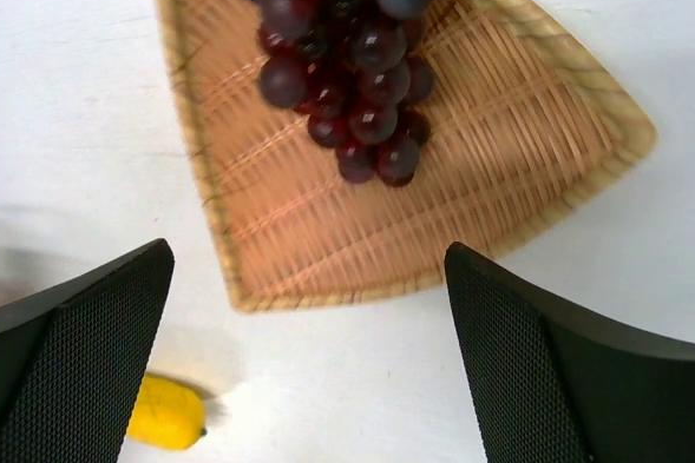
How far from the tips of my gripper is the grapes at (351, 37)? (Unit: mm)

73

